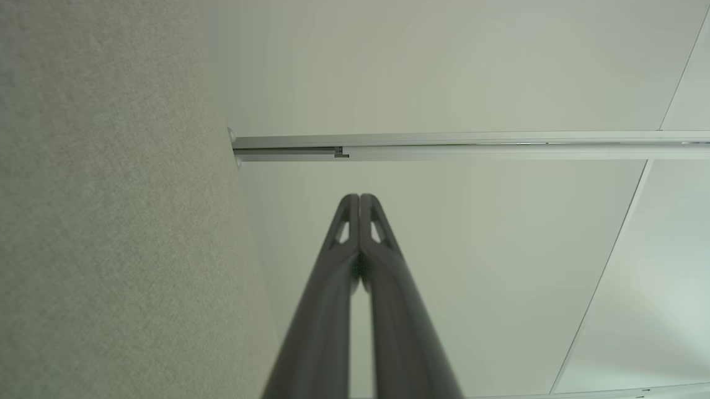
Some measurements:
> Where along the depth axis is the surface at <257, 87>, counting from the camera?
0.650 m
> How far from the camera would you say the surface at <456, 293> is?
0.948 m
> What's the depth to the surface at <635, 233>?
0.816 m
